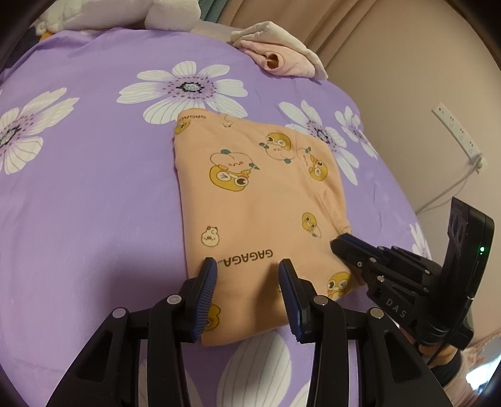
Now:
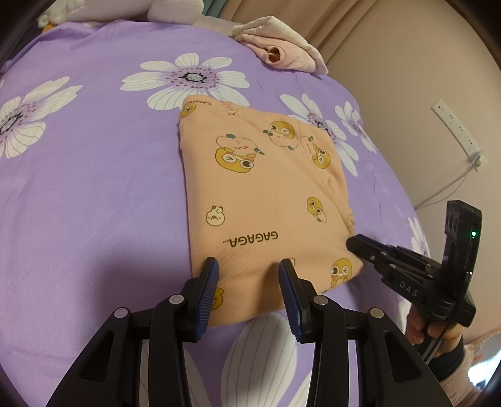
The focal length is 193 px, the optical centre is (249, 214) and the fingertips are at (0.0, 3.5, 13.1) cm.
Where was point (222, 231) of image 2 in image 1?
[217, 251]
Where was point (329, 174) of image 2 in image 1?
[325, 187]
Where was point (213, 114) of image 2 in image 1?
[207, 129]
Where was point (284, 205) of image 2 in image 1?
[278, 224]
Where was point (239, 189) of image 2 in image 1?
[233, 210]
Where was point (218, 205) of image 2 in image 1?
[212, 225]
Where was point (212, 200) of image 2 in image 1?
[206, 220]
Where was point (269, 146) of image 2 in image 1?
[265, 160]
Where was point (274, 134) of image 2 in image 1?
[270, 147]
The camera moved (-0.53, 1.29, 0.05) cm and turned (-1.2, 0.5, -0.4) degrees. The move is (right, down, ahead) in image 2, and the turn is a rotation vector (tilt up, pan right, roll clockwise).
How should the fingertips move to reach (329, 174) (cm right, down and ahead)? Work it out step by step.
Same point in image 1: (325, 187)
Lens distortion: small
Without the rotation = (325, 187) rotated by (1.2, -0.5, 0.4) degrees = (323, 183)
Disparity in y = 183 - 174 = 9 px, too small to triangulate
Depth ≈ 21.7 cm
Right of the camera ≈ 9.7 cm
Down from the camera ≈ -4.8 cm
Offset = (right, down, depth) - fingertips = (9.7, -4.8, 21.7) - (0.0, 3.5, 13.1) = (9.7, -8.3, 8.6) cm
Between the fingers? no
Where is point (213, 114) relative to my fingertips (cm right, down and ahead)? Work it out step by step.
Same point in image 1: (207, 129)
Lens distortion: too large to triangulate
Depth ≈ 17.9 cm
Right of the camera ≈ -3.8 cm
Down from the camera ≈ -10.4 cm
Offset = (right, down, depth) - fingertips = (-3.8, -10.4, 17.9) - (0.0, 3.5, 13.1) = (-3.8, -13.9, 4.8) cm
Between the fingers? no
